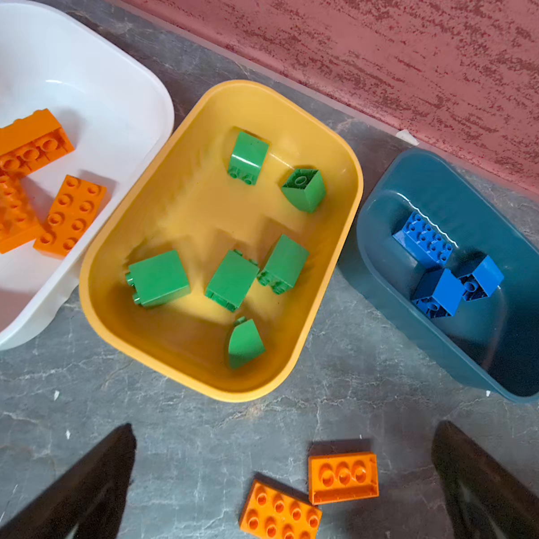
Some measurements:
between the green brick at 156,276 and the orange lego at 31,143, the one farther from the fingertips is the orange lego.
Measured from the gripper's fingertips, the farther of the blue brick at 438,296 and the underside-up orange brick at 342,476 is the blue brick.
